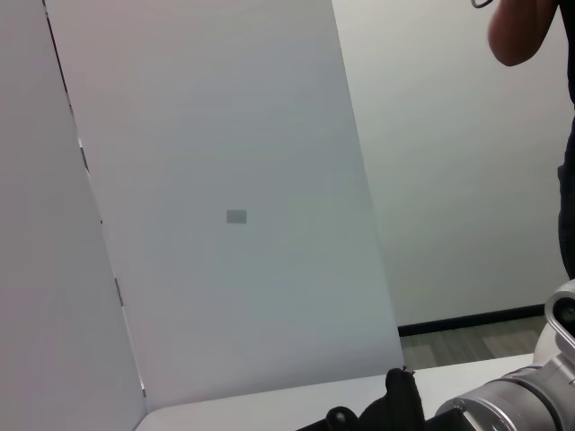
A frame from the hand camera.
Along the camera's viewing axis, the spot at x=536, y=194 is 2.22 metres out.
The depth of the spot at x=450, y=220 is 2.26 metres.
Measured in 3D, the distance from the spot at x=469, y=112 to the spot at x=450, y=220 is 0.44 metres.
